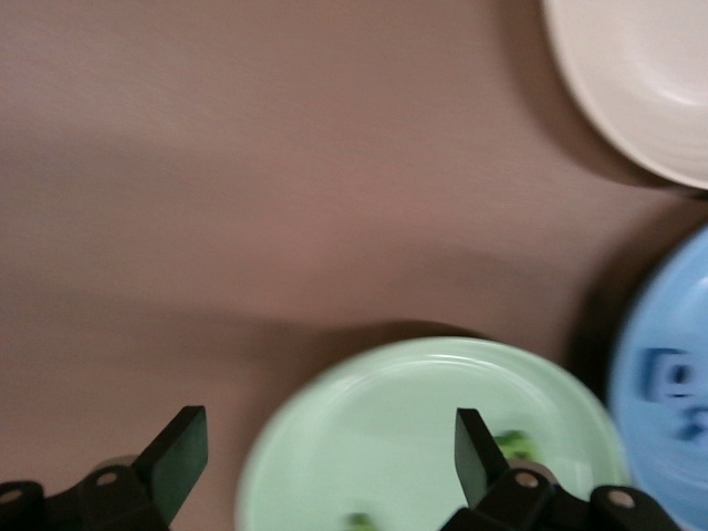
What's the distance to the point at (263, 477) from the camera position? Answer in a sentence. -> In this image, the depth of the point at (263, 477) is roughly 214 mm.
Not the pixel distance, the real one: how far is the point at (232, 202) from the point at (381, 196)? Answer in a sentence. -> From the point at (232, 202) to the point at (381, 196) it is 72 mm.
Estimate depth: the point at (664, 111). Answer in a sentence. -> The scene depth at the point at (664, 111) is 198 mm.
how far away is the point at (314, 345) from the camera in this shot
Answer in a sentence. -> The point at (314, 345) has a depth from the camera of 225 mm.
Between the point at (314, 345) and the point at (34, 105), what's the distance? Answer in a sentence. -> The actual distance between the point at (314, 345) and the point at (34, 105) is close to 173 mm.
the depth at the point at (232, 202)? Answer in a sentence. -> The z-distance from the camera to the point at (232, 202) is 208 mm.
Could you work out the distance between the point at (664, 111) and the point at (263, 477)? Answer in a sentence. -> The straight-line distance between the point at (664, 111) and the point at (263, 477) is 261 mm.
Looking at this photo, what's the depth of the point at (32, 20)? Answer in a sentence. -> From the look of it, the point at (32, 20) is 187 mm from the camera.
